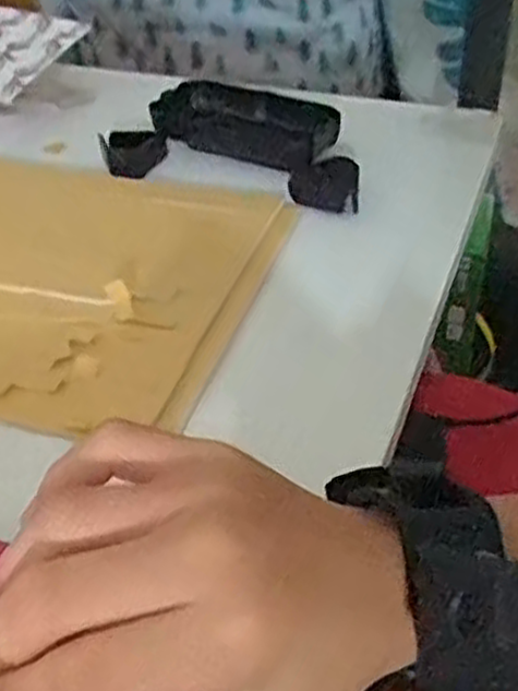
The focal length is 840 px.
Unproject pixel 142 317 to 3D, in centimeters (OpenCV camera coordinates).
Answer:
(-5.4, -1.2, 39.4)

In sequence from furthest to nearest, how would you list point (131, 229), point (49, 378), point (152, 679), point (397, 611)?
point (131, 229) → point (49, 378) → point (397, 611) → point (152, 679)

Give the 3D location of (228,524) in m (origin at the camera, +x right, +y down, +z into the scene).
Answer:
(-0.007, 0.043, 0.200)

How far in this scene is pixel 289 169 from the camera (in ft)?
1.620

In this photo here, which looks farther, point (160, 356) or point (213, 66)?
point (213, 66)

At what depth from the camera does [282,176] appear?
48.9cm

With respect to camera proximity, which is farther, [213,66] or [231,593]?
[213,66]

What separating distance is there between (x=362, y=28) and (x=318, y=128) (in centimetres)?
94.6

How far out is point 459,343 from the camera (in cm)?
85.9

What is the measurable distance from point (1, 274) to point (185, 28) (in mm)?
982

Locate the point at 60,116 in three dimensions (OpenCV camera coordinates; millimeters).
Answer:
(-128, -147, 567)

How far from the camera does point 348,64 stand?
133.4 cm

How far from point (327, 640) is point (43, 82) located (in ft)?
1.608

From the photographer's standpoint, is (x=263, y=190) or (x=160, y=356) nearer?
(x=160, y=356)

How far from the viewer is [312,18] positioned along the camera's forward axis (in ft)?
4.279

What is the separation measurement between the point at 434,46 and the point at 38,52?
93.2 centimetres

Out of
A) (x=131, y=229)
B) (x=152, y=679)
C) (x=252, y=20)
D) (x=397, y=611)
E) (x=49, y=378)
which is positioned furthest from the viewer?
(x=252, y=20)

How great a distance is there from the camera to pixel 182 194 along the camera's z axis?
48.0 centimetres

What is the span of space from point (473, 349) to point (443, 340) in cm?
3.8

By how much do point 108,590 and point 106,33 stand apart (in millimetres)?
1334

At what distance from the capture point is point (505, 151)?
1430 millimetres

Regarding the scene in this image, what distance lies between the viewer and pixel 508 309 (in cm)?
115.0

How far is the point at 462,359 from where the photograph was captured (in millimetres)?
869
